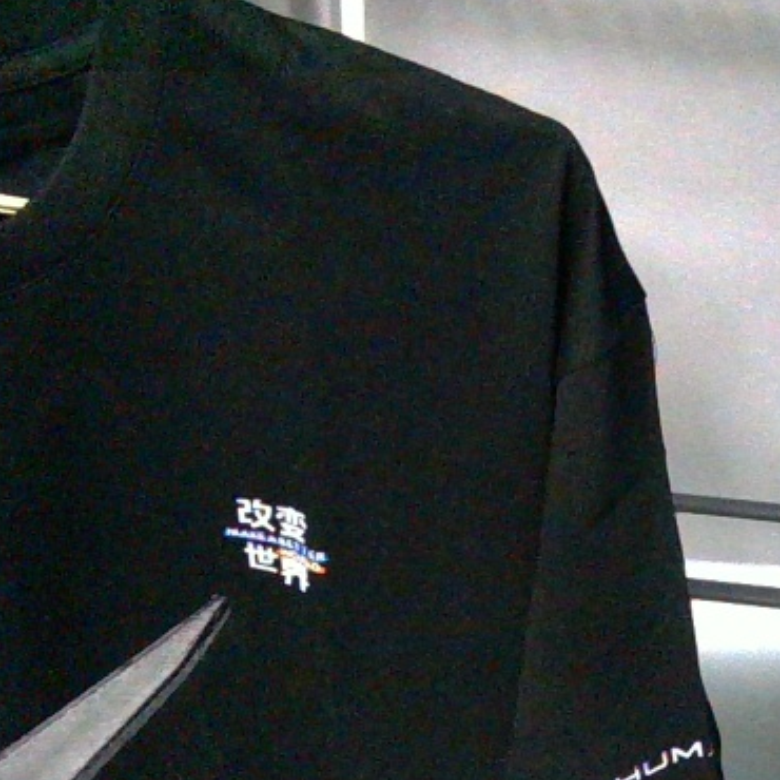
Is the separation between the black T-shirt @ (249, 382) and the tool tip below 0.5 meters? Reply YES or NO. YES
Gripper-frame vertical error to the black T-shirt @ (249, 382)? 0.056 meters down
